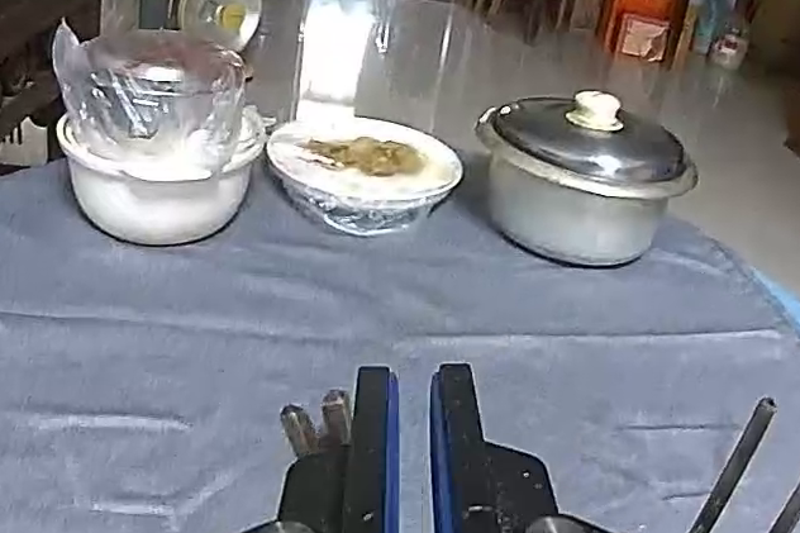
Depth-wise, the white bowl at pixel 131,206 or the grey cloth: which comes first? The grey cloth
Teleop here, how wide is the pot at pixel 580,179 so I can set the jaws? 204 mm
